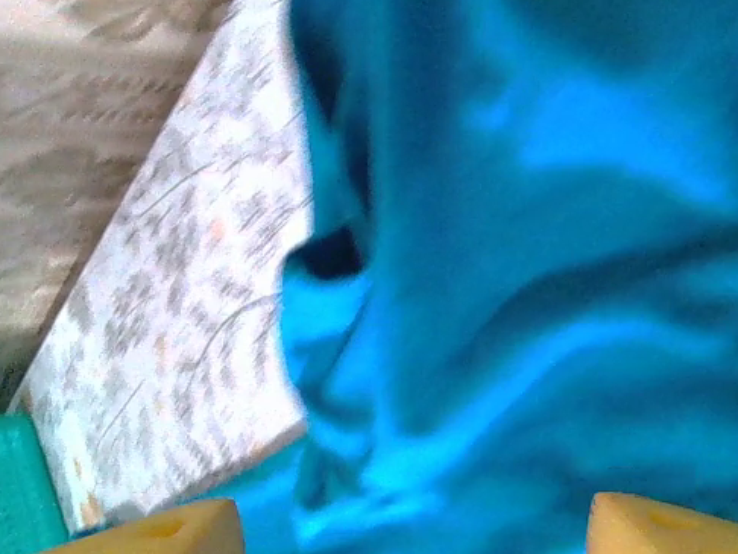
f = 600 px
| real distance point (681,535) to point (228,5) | 8.7 in |
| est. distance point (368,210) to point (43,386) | 20.0 in |
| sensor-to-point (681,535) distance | 2.8 in |
